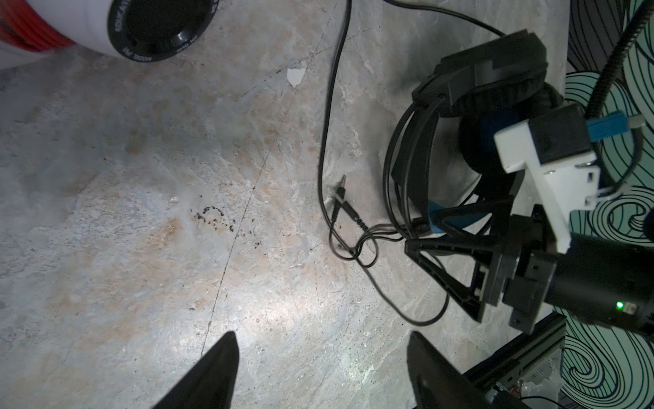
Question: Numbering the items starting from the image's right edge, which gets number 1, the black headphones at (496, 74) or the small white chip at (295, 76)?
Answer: The black headphones.

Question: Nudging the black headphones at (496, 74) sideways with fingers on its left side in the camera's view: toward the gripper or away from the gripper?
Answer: Away from the gripper.

